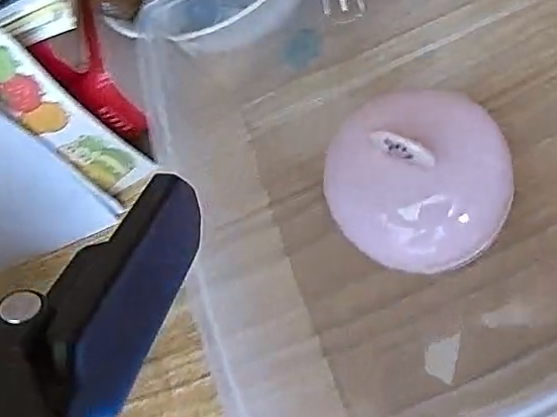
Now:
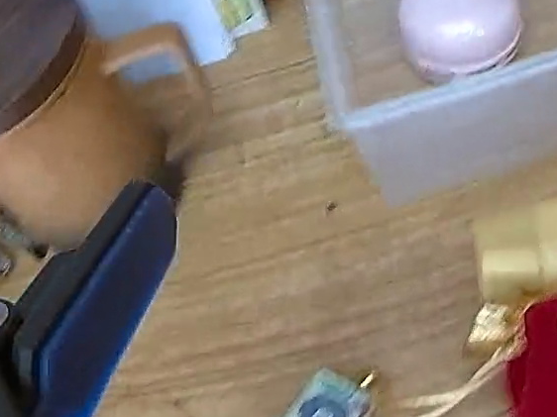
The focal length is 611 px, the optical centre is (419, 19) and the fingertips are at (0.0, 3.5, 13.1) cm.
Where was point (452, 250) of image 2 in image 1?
out of view
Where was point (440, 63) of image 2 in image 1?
[405, 269]
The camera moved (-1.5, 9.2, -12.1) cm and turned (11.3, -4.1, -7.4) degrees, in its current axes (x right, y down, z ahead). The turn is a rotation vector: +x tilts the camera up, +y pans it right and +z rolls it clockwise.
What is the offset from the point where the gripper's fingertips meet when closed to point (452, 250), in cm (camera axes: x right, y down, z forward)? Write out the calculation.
In image 1: out of view, so can't triangulate
Estimated depth ≈ 24.1 cm
Right of the camera ≈ 1.4 cm
Down from the camera ≈ 9.6 cm
From the fingertips = (right, down, depth) − fingertips = (1.4, 9.6, 24.1) − (0.0, 3.5, 13.1) = (1.4, 6.1, 11.0) cm
If I closed now, would that point be between the fingertips? no
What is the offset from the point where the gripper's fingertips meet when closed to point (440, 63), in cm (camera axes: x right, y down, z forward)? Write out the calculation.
In image 1: (405, 269)
Lens distortion: significant, but it mostly cancels in the depth
Without the rotation = (405, 269) rotated by (-11.3, 4.1, 7.4) degrees = (406, 422)
Disparity in y = 422 − 63 = 359 px
Pixels from centre = 422 − 19 = 403 px
Depth = (focal length × move down − pixels from centre × move ahead) ÷ disparity = (611 × 9.2 − 403 × (-12.1)) ÷ 359 = (5621.2 − (-4876.3)) ÷ 359 = 10497.5 ÷ 359 = 29.2 cm
Right of the camera = (x − centre x) × depth ÷ focal length = (440 − 419) × 29.2 ÷ 611 = 1.0 cm
Down from the camera = (y − centre y) × depth ÷ focal length = (63 − 19) × 29.2 ÷ 611 = 2.1 cm
From the fingertips = (right, down, depth) − fingertips = (1.0, 2.1, 29.2) − (0.0, 3.5, 13.1) = (1.0, -1.4, 16.1) cm
If I closed now, would that point be between the fingertips? no
